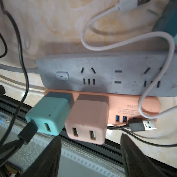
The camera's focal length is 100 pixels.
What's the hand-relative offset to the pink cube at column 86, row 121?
left 5 mm, up 14 mm and forward 11 mm
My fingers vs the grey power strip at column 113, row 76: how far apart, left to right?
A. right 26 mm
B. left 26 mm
A. right 26 mm
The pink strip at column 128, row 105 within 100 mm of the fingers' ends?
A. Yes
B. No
A. Yes
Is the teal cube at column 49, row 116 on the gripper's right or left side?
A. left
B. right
A. left
